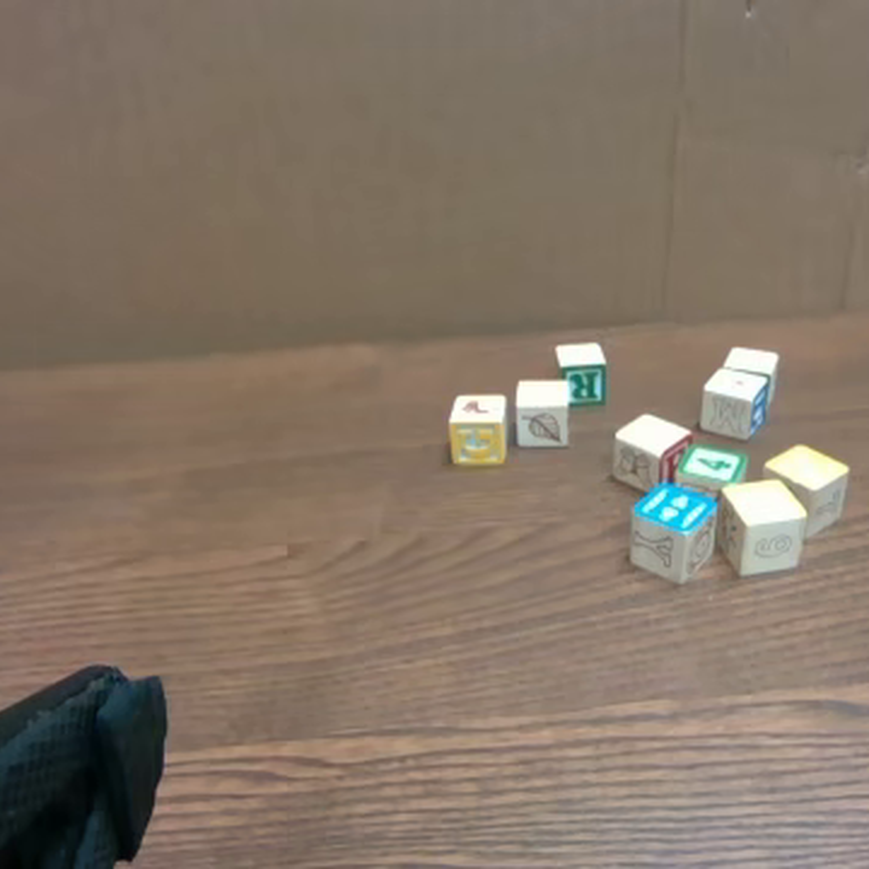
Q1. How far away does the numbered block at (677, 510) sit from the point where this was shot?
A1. It's 35.9 cm away.

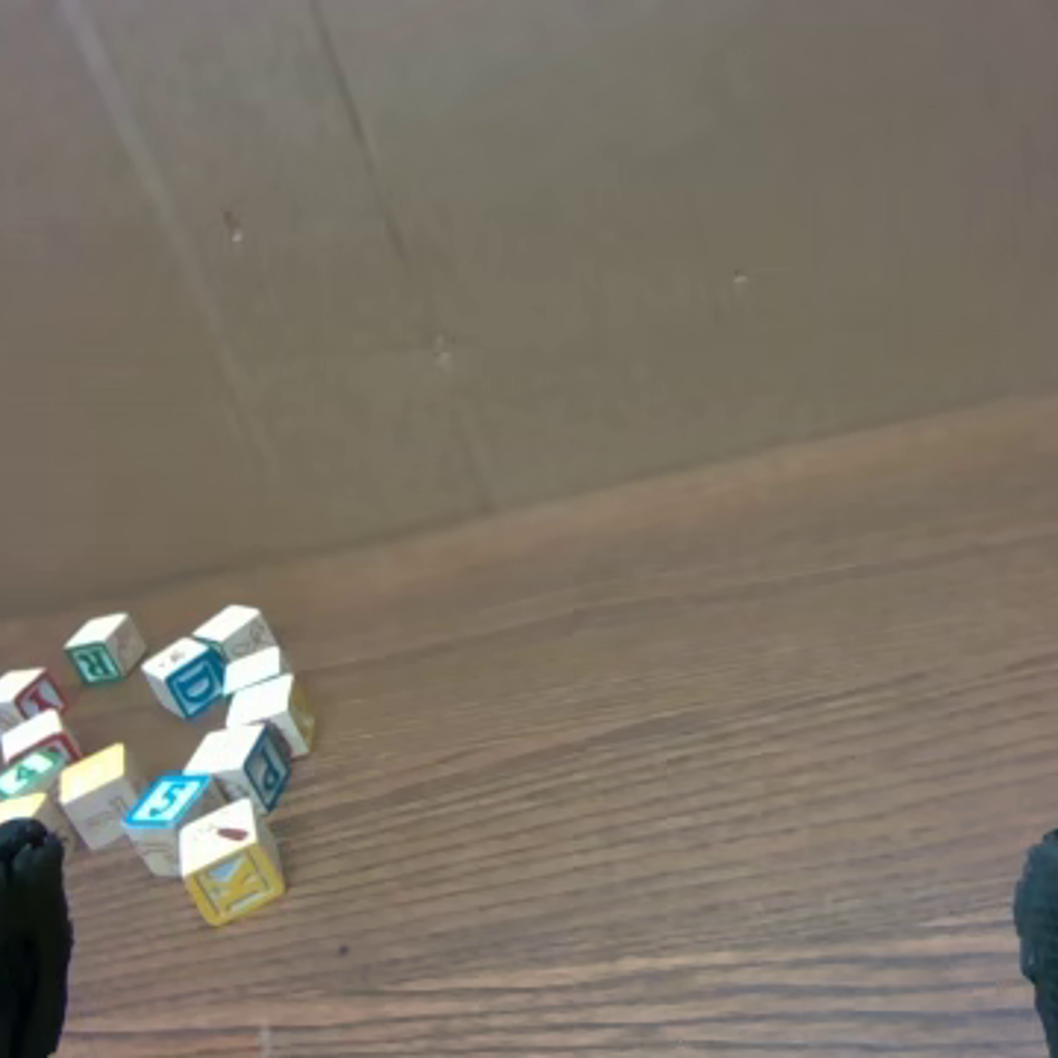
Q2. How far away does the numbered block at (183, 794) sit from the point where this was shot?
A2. It's 40.4 cm away.

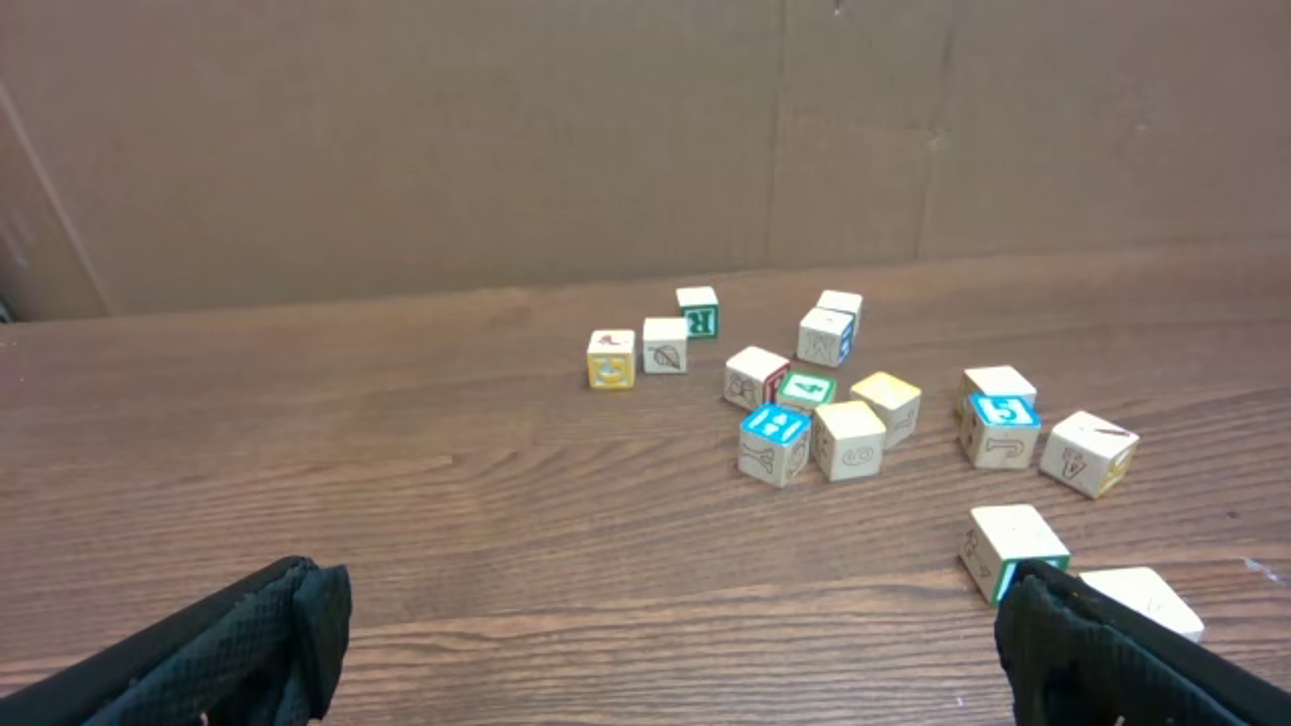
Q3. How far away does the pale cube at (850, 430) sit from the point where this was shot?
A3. It's 35.5 cm away.

